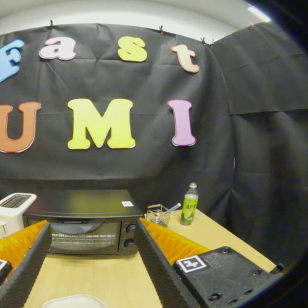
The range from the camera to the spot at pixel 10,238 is 7 centimeters.
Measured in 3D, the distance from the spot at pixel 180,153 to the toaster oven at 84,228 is 70 centimeters.
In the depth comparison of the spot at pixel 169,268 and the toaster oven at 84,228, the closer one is the spot at pixel 169,268.
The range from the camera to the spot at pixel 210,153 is 102 centimeters.
